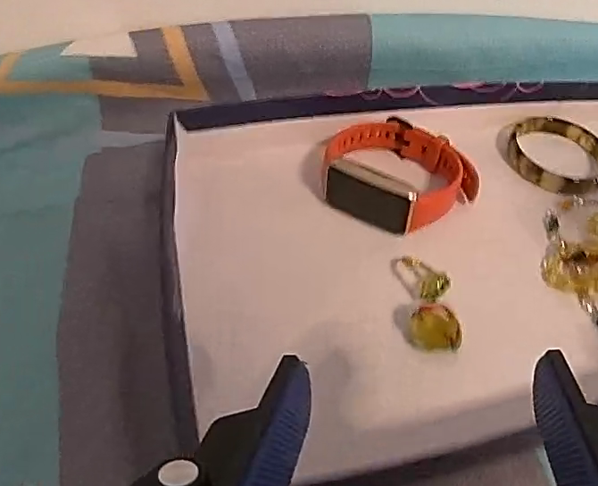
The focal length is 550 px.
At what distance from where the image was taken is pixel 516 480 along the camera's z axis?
0.164 metres

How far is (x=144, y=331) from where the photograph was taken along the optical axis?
20.9 cm

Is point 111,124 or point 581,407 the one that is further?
point 111,124

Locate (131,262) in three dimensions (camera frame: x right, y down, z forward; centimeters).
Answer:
(-7.4, 0.9, 23.4)

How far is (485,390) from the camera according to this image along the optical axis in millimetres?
187

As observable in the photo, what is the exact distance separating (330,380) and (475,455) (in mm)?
60

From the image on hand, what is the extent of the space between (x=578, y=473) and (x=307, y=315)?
14.2 cm

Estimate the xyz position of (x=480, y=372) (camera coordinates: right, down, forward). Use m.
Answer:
(0.066, 0.049, 0.192)

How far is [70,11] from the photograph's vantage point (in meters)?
0.291

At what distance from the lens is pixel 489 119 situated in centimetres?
28.9

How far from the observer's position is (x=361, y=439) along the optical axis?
17.7 centimetres

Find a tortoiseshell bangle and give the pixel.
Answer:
[560,157]

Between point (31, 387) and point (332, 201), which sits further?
point (332, 201)

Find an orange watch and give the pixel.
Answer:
[394,180]

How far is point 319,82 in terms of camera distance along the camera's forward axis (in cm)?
32.2

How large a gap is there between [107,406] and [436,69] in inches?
10.45

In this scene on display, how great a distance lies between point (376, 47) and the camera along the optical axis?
0.312 meters

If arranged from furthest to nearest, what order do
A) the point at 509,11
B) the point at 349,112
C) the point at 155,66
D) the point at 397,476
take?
the point at 509,11 → the point at 155,66 → the point at 349,112 → the point at 397,476

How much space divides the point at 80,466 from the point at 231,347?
0.073 meters
